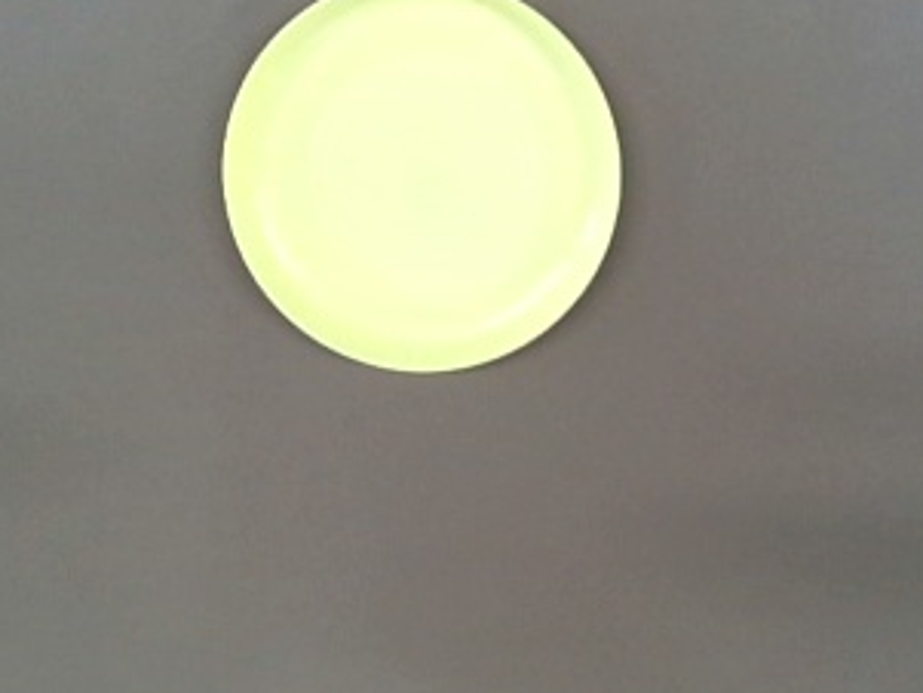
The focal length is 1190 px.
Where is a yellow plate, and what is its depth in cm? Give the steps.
Location: (424, 136)
Edges: (225, 173), (617, 173)
Apparent size = 617 - 225 = 392 px
Actual size ~ 18.6 cm
Distance from the camera = focal length * actual size / apparent size = 1190 * 18.6 / 392 = 56.5 cm
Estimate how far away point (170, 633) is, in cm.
63.3
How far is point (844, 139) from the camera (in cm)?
55.9
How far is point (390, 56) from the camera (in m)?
0.55
